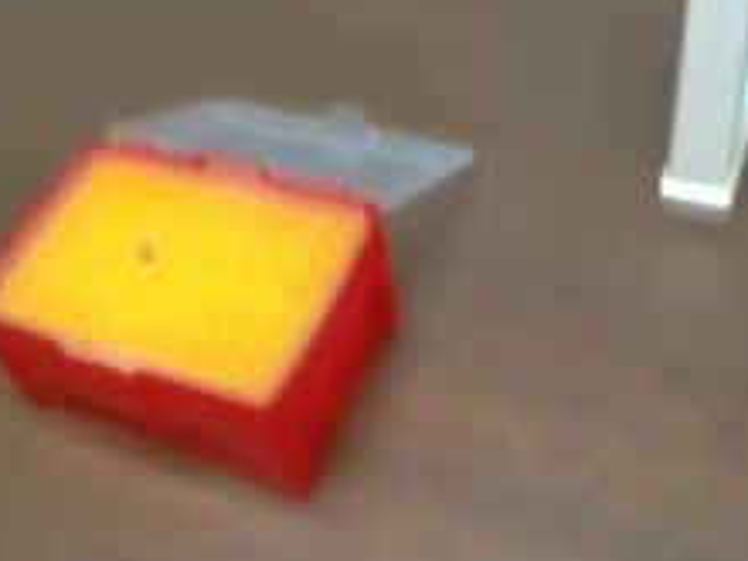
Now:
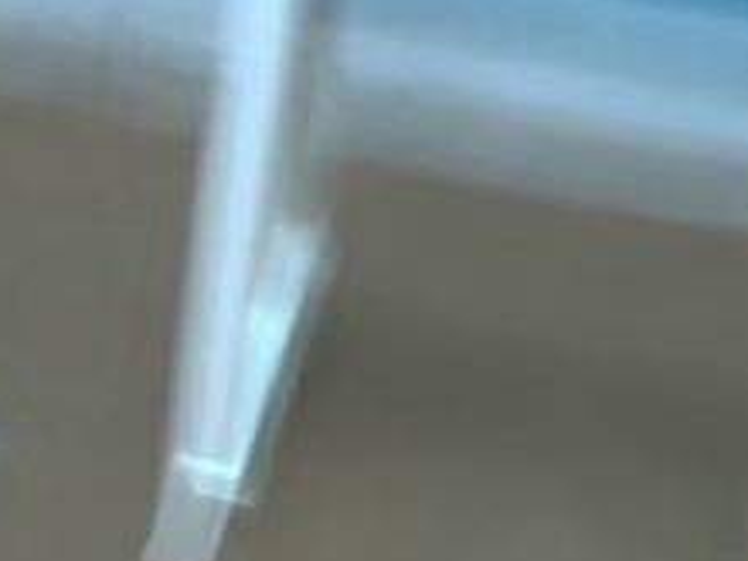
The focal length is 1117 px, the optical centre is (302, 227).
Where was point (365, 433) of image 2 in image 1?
out of view
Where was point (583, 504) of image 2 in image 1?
out of view
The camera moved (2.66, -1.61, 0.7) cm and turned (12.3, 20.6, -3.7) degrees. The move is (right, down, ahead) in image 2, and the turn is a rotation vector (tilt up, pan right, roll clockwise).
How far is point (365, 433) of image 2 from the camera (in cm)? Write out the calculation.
Match in image 1: out of view, so can't triangulate
Depth by eye ≈ 46.9 cm
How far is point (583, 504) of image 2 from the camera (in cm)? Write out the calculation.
Match in image 1: out of view, so can't triangulate
Depth by eye ≈ 44.8 cm
